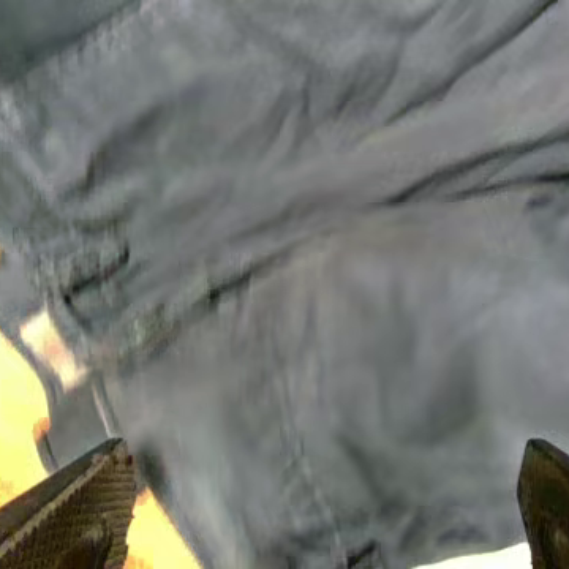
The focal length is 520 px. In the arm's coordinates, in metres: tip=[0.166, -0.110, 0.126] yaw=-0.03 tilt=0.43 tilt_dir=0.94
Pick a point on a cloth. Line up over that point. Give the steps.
Cloth: pixel (405, 234)
Going straight down, the gripper lands at: (248, 328)
Gap right in the picture: about 0.074 m
Gap up in the picture: about 0.043 m
Picture right, in the arm's axes = (cos(yaw), sin(yaw)) = (cos(-0.03), sin(-0.03)) = (1.000, -0.030)
Picture up, in the arm's axes = (-sin(yaw), cos(yaw)) = (0.030, 1.000)
Move = gap right * picture right + gap up * picture up = 0.074 * (1.000, -0.030) + 0.043 * (0.030, 1.000) = (0.075, 0.041) m
New position = tip + move = (0.166, -0.110) + (0.075, 0.041) = (0.241, -0.069) m
Length of the move = sqrt(0.075^2 + 0.041^2) = 0.085 m
Lined up before moving (within 0.02 m)? 0.085 >= 0.02, so no
